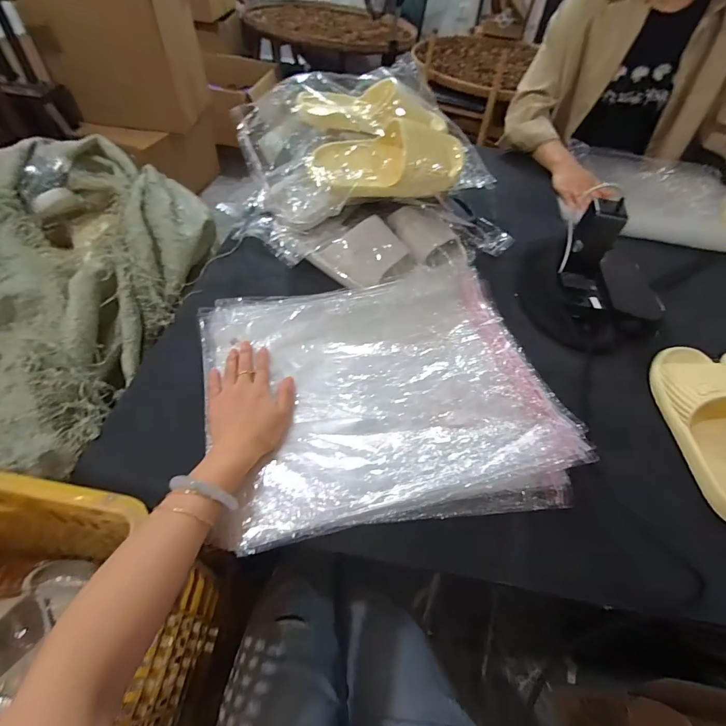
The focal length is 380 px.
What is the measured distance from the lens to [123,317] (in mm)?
530

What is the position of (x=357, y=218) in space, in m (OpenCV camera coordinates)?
(-0.010, -0.250, 0.659)

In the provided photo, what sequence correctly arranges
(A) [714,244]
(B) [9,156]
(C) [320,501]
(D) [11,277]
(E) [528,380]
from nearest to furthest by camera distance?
(C) [320,501], (E) [528,380], (D) [11,277], (B) [9,156], (A) [714,244]

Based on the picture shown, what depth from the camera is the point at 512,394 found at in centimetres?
46.3

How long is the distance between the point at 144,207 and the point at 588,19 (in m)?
1.14

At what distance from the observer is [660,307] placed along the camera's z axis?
24.20 inches

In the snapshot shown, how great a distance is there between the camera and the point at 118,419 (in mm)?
453

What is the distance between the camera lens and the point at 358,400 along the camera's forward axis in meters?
0.47

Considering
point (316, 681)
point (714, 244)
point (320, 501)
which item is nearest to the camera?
point (320, 501)

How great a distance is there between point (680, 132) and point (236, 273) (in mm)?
1257

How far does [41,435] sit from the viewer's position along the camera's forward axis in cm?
42.0

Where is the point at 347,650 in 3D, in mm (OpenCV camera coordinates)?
(-24, 455, 602)

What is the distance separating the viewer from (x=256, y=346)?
20.10 inches

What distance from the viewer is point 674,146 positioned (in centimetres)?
106.7

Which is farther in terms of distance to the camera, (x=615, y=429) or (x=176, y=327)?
(x=176, y=327)

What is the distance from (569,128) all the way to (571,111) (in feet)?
0.13

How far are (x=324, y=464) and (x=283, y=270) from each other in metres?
0.38

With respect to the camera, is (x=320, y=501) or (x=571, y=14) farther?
(x=571, y=14)

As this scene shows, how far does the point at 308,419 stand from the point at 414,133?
1.515 ft

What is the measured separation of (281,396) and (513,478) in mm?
280

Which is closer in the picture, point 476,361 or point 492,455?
point 492,455

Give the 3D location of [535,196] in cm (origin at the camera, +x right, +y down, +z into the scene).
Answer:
(39.4, -38.1, 86.9)

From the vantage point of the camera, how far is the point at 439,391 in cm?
47.7
